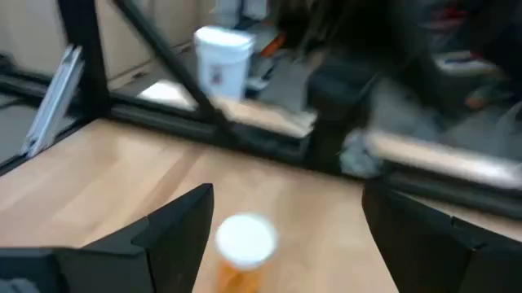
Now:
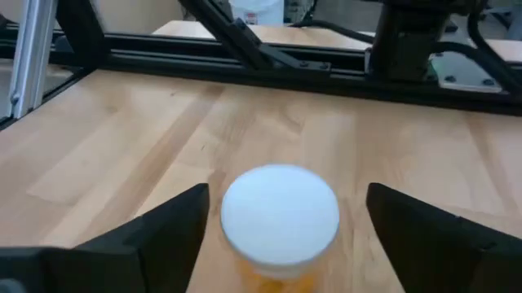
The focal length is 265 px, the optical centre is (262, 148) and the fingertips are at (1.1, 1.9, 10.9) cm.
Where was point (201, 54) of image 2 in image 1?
[186, 121]
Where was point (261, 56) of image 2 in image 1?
[233, 132]
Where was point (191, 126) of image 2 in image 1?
[178, 178]
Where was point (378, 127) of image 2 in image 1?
[308, 191]
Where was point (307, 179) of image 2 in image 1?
[263, 223]
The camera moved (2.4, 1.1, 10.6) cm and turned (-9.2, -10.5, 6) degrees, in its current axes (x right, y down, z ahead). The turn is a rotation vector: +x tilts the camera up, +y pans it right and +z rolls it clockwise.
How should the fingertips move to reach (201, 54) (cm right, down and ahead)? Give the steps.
Same point in image 1: (186, 121)
Lens distortion: small
Corrected for the turn = (186, 121) rotated by (9.2, 10.5, -6) degrees = (231, 84)
Parallax in x = 231 - 201 = 30 px
Pixels from centre = 231 - 262 = -31 px
Depth = (focal length · move right - pixels from centre · move ahead) / parallax = (265 · 2.4 - (-31) · 10.6) / 30 = (636 - (-328.6)) / 30 = 964.6 / 30 = 32.2 cm
Right of the camera = (x - centre x) · depth / focal length = (201 - 262) · 32.2 / 265 = -7.4 cm
Down from the camera = (y - centre y) · depth / focal length = (54 - 148) · 32.2 / 265 = -11.4 cm
From the fingertips = (right, down, depth) - fingertips = (-7.4, -11.4, 32.2) - (1.1, 1.9, 10.9) = (-8.5, -13.3, 21.3) cm
Between the fingers? no
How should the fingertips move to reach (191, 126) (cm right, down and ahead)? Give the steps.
Same point in image 1: (178, 178)
Lens distortion: small
Corrected for the turn = (178, 178) rotated by (9.2, 10.5, -6) degrees = (231, 141)
Parallax in x = 231 - 191 = 40 px
Pixels from centre = 231 - 262 = -31 px
Depth = (focal length · move right - pixels from centre · move ahead) / parallax = (265 · 2.4 - (-31) · 10.6) / 40 = (636 - (-328.6)) / 40 = 964.6 / 40 = 24.1 cm
Right of the camera = (x - centre x) · depth / focal length = (191 - 262) · 24.1 / 265 = -6.5 cm
Down from the camera = (y - centre y) · depth / focal length = (126 - 148) · 24.1 / 265 = -2.0 cm
From the fingertips = (right, down, depth) - fingertips = (-6.5, -2.0, 24.1) - (1.1, 1.9, 10.9) = (-7.6, -3.9, 13.2) cm
Between the fingers? no
